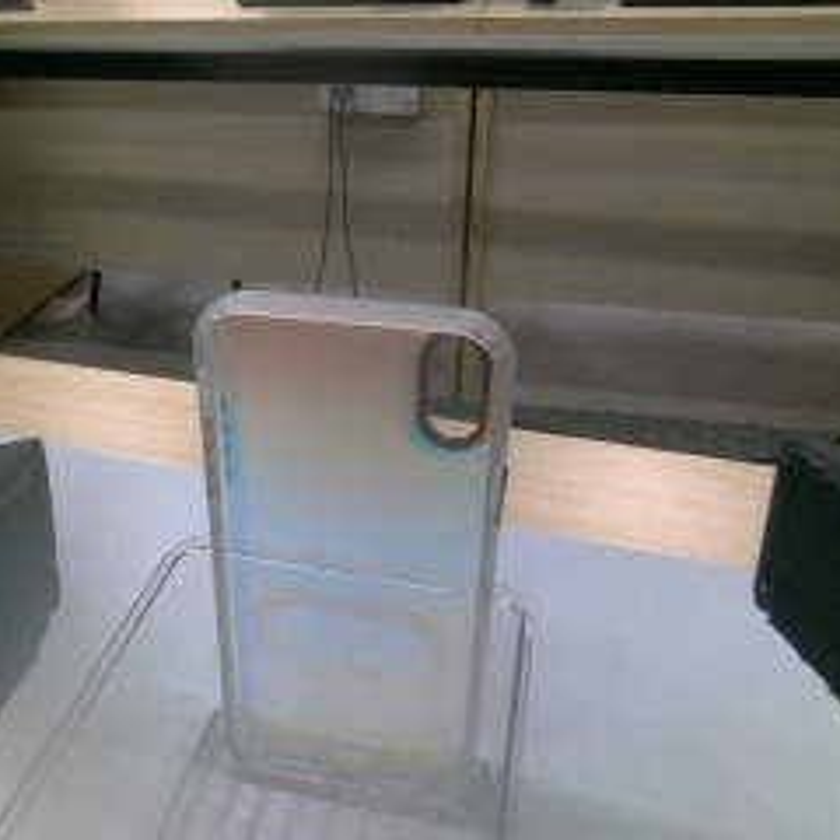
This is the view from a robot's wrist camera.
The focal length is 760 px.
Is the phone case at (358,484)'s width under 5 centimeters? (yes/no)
no
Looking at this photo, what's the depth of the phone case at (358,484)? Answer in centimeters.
19.0 centimeters
